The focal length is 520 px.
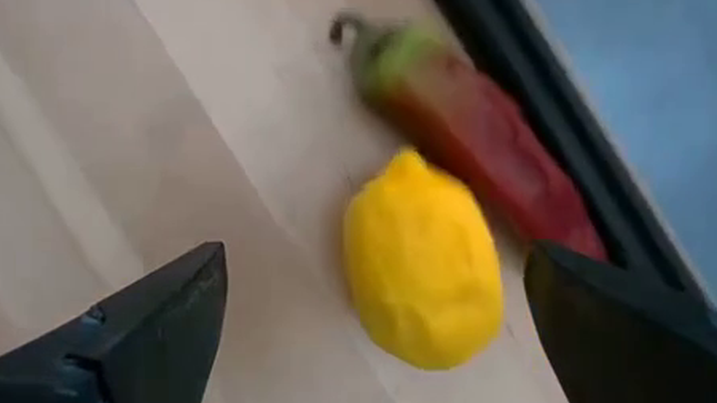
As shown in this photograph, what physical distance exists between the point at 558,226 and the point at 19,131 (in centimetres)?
18.4

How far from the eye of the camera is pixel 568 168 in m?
0.19

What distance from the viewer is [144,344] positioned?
0.07m

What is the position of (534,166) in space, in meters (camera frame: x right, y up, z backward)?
(0.058, 0.012, -0.177)

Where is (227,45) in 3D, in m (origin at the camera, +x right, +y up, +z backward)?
(-0.047, 0.056, -0.182)

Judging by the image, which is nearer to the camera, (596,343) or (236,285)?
(596,343)

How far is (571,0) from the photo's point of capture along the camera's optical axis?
0.680ft

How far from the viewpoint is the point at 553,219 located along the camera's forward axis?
7.09 inches

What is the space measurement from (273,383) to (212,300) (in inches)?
3.77

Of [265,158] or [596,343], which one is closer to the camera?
[596,343]

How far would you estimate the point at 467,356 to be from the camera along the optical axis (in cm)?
16.2

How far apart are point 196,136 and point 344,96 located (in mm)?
56

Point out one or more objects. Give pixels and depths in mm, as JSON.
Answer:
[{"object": "loose yellow lemon", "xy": [421, 265], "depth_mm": 152}, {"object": "green stem", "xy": [399, 56], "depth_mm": 169}]

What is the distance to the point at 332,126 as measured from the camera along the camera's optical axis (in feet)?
0.62

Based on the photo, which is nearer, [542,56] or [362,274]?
[362,274]

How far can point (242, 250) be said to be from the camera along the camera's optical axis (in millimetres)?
180

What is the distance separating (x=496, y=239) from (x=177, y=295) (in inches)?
5.79

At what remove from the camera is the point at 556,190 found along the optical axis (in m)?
0.18
